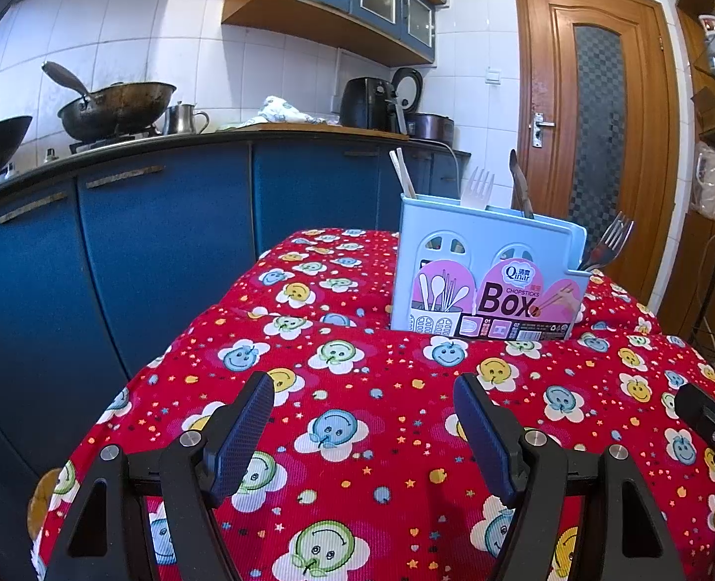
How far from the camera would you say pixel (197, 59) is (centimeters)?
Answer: about 75.3 cm
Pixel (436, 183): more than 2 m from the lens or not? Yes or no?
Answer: no
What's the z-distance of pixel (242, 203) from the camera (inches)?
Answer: about 24.4 in
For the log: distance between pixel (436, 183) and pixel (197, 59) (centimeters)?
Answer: about 112.1 cm
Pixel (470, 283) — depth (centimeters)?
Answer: about 23.2 cm
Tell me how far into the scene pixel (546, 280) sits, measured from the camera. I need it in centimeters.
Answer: about 22.6 cm
